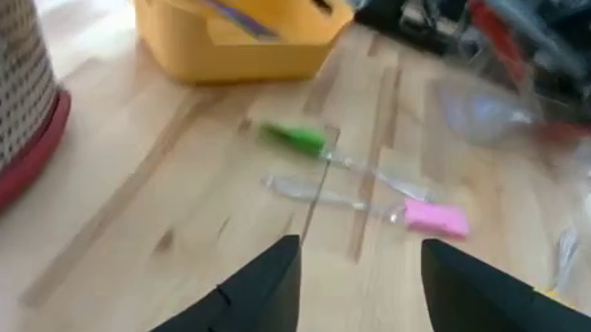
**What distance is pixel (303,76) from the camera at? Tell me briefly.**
0.460 m, roughly.

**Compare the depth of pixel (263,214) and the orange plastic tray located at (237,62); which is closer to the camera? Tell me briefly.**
Pixel (263,214) is nearer the lens.

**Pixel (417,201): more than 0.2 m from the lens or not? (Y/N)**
Y

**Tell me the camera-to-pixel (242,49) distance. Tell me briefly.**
That's 0.390 m.

